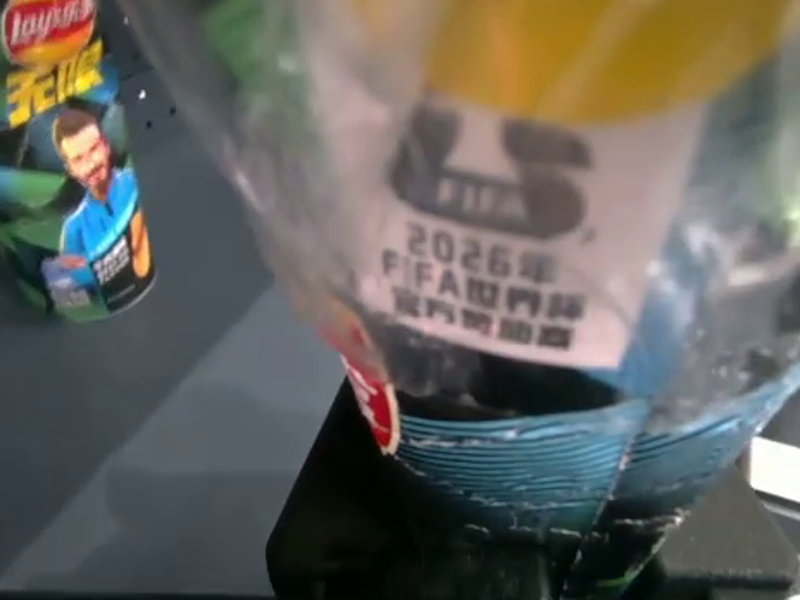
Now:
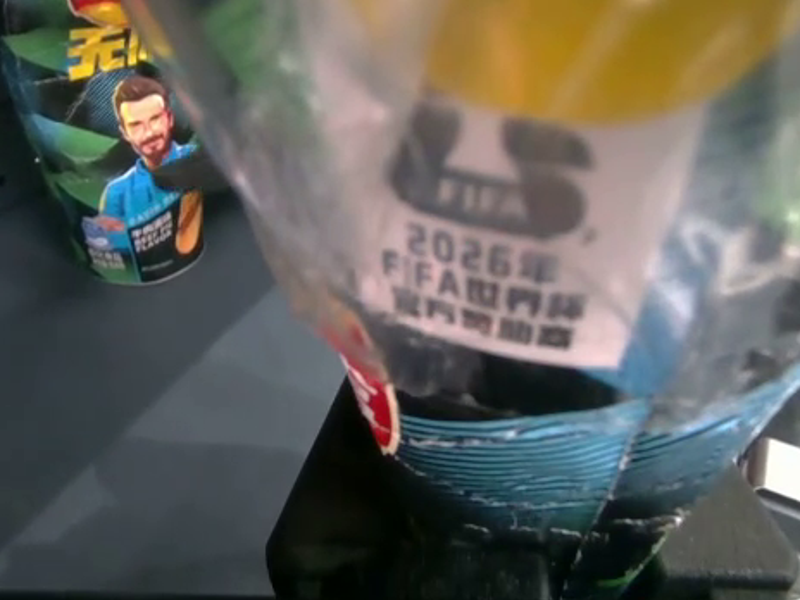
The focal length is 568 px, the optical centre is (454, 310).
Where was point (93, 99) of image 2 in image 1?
[36, 141]
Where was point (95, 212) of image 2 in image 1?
[55, 254]
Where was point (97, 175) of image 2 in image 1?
[53, 215]
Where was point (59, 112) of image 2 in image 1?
[9, 161]
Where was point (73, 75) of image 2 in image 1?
[13, 121]
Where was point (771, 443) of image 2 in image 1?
[755, 439]
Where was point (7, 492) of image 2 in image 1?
out of view
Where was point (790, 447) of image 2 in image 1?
[776, 443]
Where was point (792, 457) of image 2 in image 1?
[775, 454]
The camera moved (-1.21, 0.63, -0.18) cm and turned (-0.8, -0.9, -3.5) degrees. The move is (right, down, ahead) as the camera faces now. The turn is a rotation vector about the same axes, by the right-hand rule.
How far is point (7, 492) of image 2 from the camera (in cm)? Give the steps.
Same point in image 1: out of view, so can't triangulate
Depth ≈ 22.3 cm
